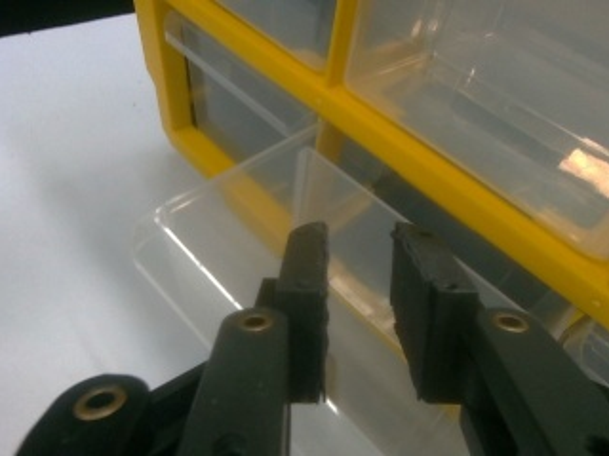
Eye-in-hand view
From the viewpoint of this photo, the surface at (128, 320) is 22 cm away.
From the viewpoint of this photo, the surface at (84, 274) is 24 cm away.
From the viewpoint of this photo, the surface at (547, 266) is 13 cm away.
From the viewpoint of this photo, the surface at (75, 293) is 23 cm away.
